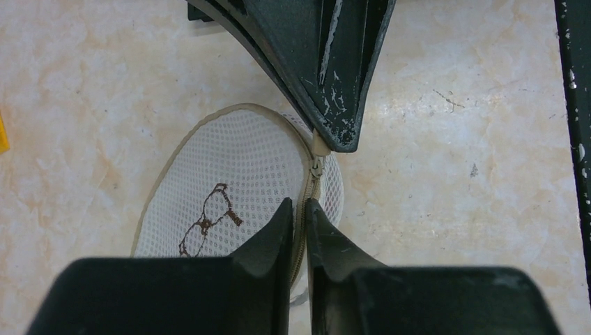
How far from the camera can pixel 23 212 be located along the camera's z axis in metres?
0.34

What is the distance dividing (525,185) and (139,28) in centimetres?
42.8

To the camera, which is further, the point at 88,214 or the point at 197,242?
the point at 88,214

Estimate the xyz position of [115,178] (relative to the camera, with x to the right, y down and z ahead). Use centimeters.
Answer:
(-20.2, 1.2, 32.6)

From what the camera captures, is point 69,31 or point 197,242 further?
point 69,31

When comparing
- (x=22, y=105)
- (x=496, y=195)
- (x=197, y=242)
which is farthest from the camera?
(x=22, y=105)

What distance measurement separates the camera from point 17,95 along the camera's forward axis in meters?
0.36

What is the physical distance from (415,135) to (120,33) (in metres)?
0.35

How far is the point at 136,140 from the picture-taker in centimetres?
32.7

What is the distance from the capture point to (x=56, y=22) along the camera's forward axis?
14.45 inches

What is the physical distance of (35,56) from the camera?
36.6 centimetres

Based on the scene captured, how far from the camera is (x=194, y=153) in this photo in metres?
0.23

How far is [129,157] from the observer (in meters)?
0.33

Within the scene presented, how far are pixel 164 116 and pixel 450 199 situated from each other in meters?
0.30

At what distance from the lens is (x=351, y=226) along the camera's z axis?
0.911ft

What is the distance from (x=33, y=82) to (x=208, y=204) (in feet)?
1.09

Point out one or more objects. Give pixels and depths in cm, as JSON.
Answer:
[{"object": "laundry bag", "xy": [237, 181], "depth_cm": 18.9}]

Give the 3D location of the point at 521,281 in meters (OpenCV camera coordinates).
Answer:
(0.024, 0.012, 0.032)
